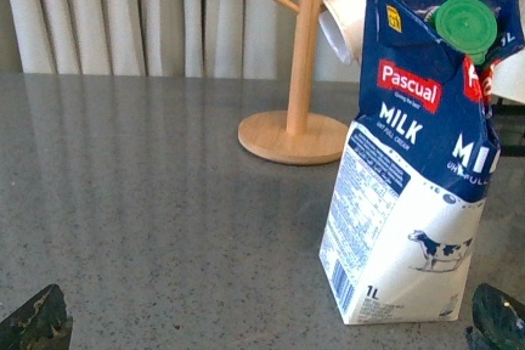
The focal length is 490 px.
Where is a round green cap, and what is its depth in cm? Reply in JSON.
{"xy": [464, 21], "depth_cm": 22.9}
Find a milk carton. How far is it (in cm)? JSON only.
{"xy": [421, 148], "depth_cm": 25.2}
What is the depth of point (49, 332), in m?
0.088
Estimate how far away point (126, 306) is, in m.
0.312
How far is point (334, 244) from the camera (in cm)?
32.4
